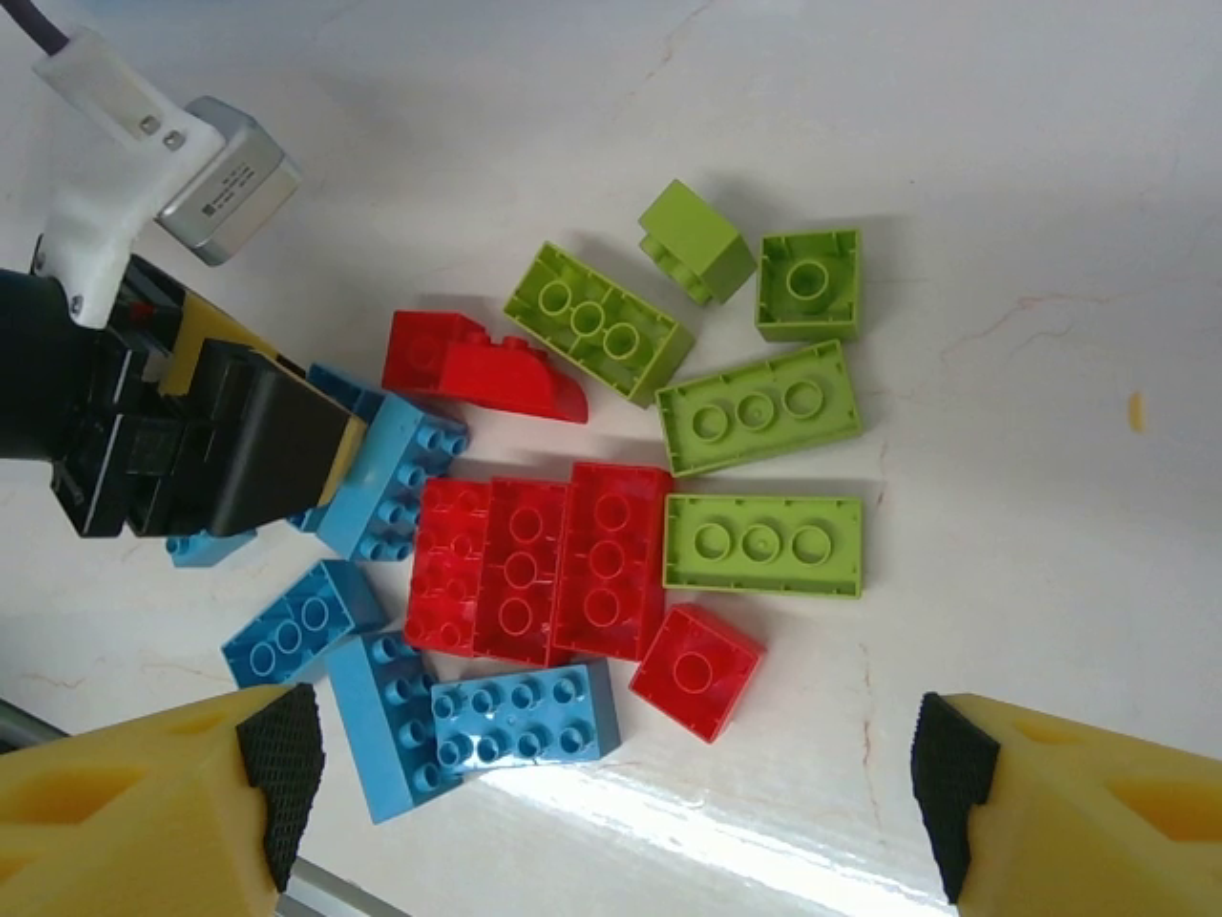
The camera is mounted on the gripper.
* **depth order the small blue brick @ (x=329, y=606) vs the lime green brick @ (x=694, y=243) - farther:** small blue brick
* **width of the lime green brick @ (x=694, y=243) (cm):** 2.8
* **width across the small blue brick @ (x=329, y=606) (cm):** 2.9
* **dist the lime green brick @ (x=694, y=243) to the small blue brick @ (x=329, y=606) (cm):** 19.4
